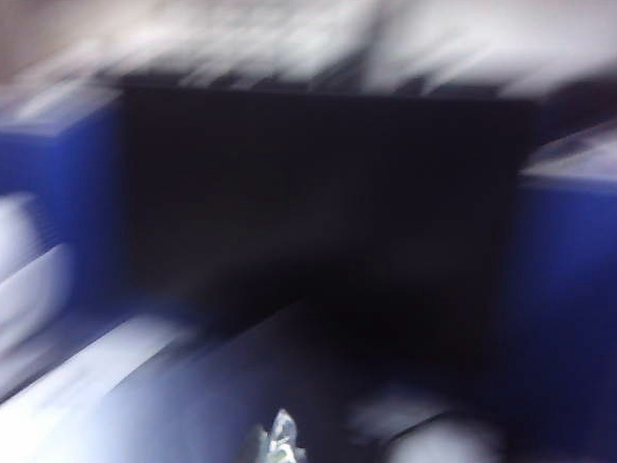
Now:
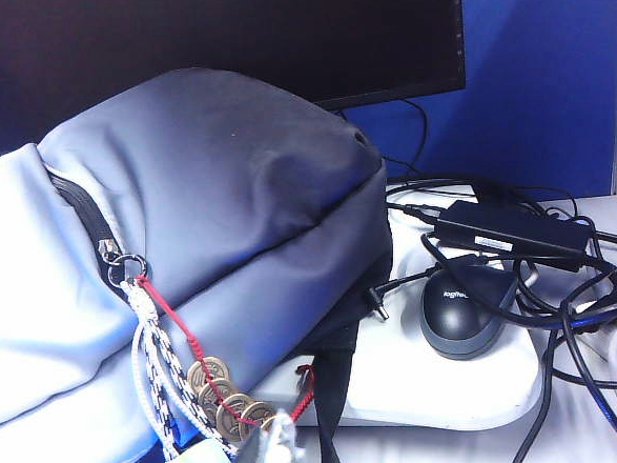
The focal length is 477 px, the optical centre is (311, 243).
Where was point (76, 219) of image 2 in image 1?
out of view
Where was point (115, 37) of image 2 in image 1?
[239, 251]
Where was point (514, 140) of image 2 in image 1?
[553, 394]
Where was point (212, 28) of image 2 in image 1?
[319, 273]
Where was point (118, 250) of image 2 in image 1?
out of view
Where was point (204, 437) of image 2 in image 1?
out of view
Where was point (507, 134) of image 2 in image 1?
[548, 387]
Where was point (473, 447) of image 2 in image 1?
out of view
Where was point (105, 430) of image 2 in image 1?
out of view
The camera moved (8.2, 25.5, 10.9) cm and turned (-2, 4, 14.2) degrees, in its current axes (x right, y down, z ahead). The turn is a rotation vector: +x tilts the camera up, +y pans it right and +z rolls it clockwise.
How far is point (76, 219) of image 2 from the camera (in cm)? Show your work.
In image 1: out of view, so can't triangulate
Estimated depth ≈ 30.5 cm
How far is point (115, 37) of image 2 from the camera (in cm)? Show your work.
In image 1: (239, 251)
Lens distortion: small
With the camera's turn undone = (239, 251) rotated by (2, -4, -14.2) degrees = (207, 256)
Disparity in y = 256 - 37 = 219 px
Pixels from centre = 256 - 243 = 13 px
Depth = (focal length × move down - pixels from centre × move ahead) / disparity = (477 × 25.5 - 13 × 10.9) / 219 = (12163.5 - 141.7) / 219 = 12021.8 / 219 = 54.9 cm
